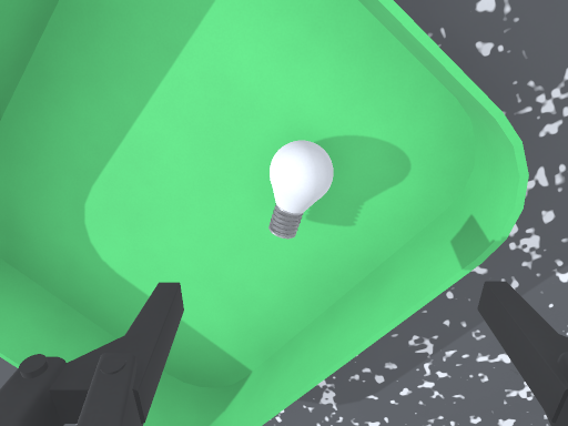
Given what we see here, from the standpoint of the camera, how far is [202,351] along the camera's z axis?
21.1 cm

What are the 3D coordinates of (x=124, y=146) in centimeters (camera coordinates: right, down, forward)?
(-6.8, -2.8, 16.9)

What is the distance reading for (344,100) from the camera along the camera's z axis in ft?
0.493

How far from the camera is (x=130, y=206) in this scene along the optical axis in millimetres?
181

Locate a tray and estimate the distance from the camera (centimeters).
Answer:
(190,199), 17.5 centimeters

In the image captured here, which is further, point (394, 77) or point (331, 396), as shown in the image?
point (331, 396)

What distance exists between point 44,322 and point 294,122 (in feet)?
0.512

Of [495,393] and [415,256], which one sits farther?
[495,393]

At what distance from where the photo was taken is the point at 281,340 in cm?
20.1

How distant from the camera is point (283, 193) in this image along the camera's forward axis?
146 mm

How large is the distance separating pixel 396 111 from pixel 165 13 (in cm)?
9.3

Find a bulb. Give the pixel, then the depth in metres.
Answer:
(297, 183), 0.140 metres

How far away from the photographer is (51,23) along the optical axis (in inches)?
6.00

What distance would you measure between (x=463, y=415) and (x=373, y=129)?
0.163 meters

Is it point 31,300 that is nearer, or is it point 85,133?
point 85,133

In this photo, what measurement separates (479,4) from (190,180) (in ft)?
0.415

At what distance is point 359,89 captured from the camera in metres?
0.148

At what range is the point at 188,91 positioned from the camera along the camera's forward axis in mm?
156

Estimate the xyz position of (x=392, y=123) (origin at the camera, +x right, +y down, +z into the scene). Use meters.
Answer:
(0.041, -0.034, 0.152)
